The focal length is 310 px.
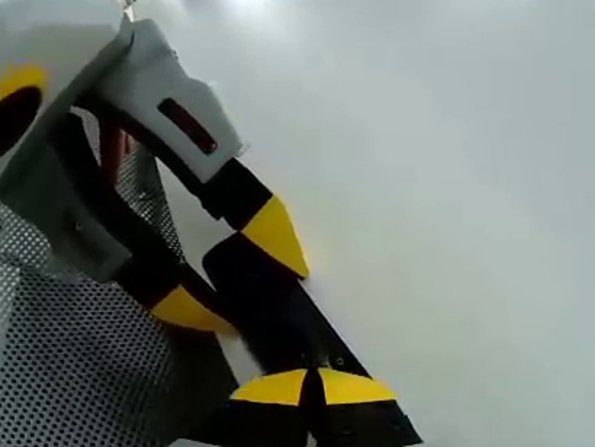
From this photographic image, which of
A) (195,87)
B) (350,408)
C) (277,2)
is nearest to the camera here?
(350,408)

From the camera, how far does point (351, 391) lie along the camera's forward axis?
8.4 centimetres

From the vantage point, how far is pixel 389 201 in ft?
0.524

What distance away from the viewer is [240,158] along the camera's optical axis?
199 mm

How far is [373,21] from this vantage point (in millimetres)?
222

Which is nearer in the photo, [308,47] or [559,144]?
[559,144]

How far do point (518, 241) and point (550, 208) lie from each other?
1.28 inches

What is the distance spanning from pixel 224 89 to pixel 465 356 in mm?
255

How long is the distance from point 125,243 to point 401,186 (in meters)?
0.138

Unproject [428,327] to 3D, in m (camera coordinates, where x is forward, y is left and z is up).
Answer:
(0.130, -0.062, -0.049)

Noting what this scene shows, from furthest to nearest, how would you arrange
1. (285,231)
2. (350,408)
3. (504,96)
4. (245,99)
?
(245,99), (504,96), (285,231), (350,408)

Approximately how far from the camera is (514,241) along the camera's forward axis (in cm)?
13.1

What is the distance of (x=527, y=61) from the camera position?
16.6 cm

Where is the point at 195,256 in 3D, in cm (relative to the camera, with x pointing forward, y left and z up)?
(18.0, 6.3, -2.0)

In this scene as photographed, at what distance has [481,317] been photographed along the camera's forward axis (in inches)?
4.87

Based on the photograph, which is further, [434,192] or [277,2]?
[277,2]

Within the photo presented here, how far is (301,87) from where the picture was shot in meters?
0.210

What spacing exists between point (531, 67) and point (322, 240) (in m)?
0.213

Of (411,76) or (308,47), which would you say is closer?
(411,76)

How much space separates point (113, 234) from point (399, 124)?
16.6 cm

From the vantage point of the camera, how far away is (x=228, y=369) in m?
0.146

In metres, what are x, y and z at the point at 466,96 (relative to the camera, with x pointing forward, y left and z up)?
(0.170, -0.112, 0.086)

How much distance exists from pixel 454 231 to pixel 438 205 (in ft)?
0.055
